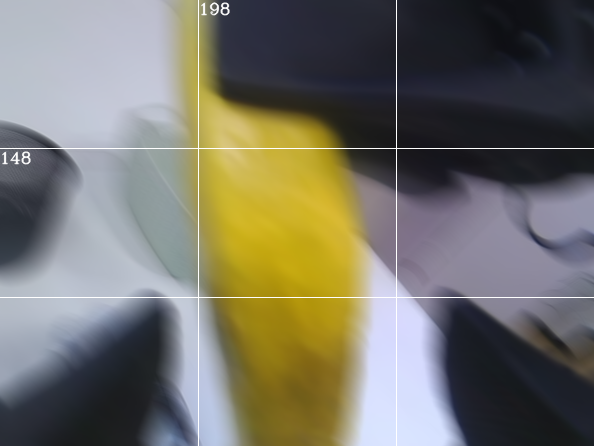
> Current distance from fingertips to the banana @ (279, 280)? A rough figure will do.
0.04 m
